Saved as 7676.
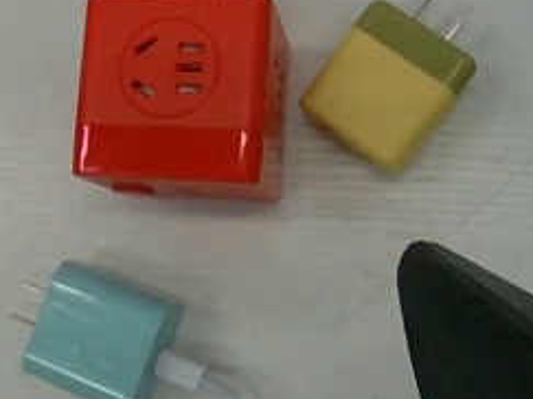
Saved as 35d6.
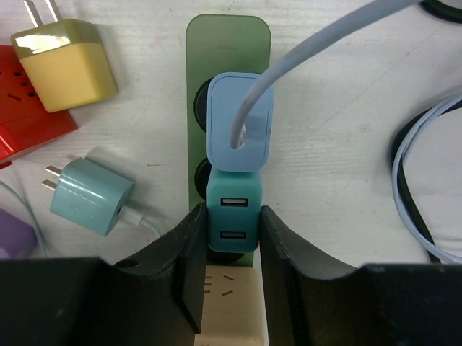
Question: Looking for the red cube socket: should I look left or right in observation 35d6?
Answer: left

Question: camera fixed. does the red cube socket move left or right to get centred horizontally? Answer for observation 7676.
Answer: right

